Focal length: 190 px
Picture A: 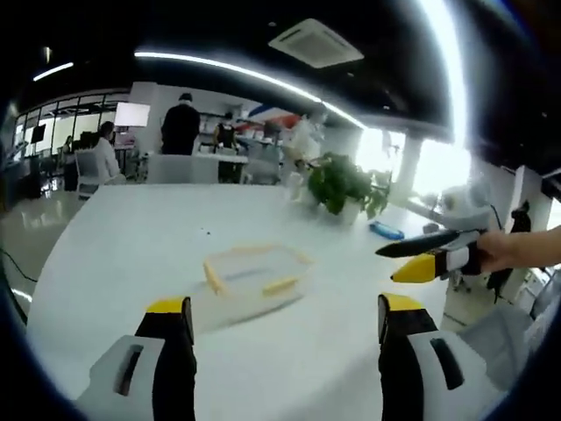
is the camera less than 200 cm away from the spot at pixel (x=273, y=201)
Yes.
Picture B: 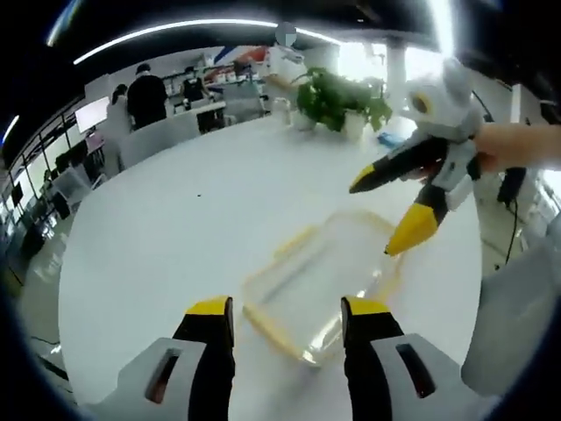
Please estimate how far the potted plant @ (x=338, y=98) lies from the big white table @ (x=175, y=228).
About 61.1 cm.
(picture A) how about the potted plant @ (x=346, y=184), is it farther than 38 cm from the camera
Yes.
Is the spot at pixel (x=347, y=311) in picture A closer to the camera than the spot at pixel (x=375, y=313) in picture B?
No.
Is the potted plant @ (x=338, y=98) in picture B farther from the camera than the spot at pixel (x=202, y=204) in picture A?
No.
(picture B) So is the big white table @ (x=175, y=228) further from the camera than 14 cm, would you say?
Yes.
